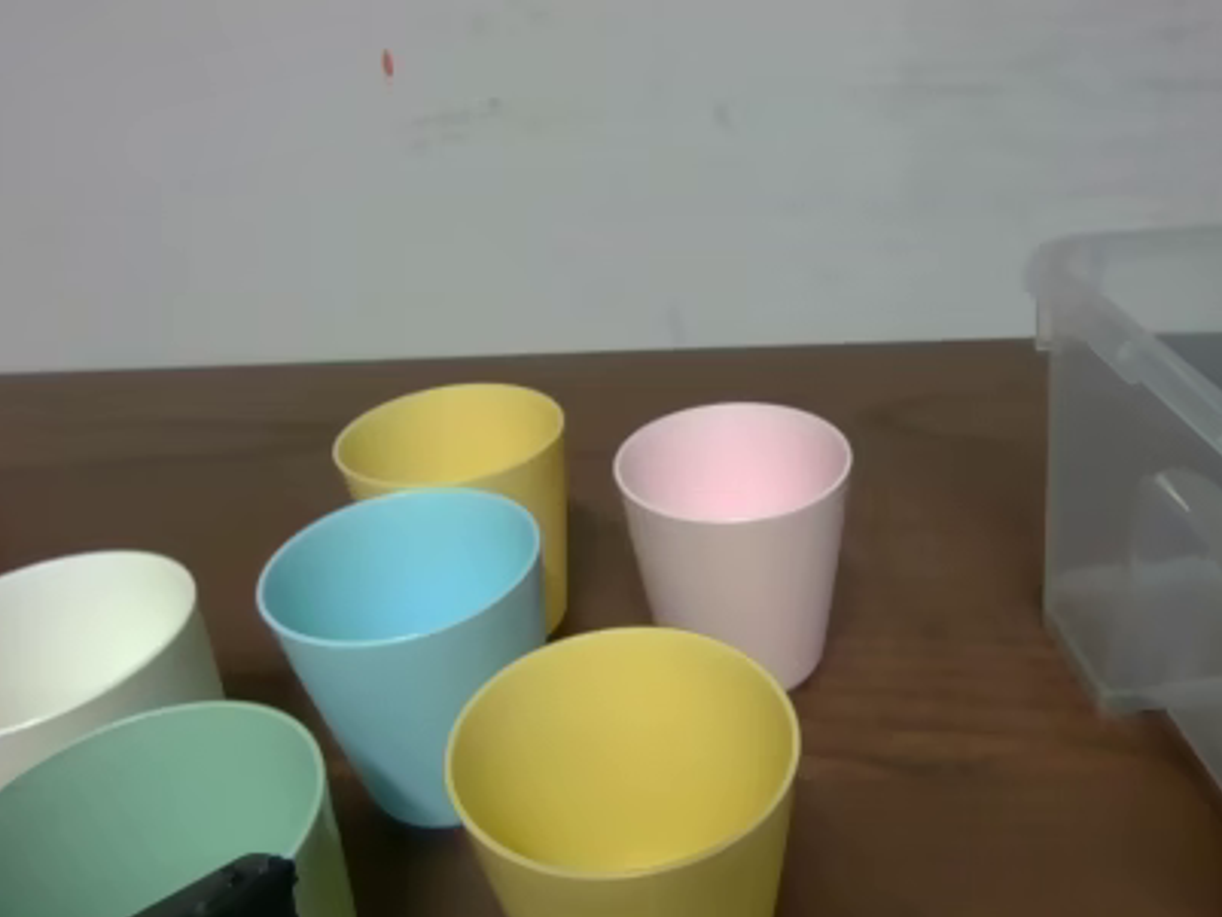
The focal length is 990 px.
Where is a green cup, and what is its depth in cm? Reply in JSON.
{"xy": [187, 790], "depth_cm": 23.3}
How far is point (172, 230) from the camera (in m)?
0.553
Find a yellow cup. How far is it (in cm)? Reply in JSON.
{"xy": [629, 735], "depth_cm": 25.2}
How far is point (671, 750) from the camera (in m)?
0.253
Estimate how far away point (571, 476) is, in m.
0.476
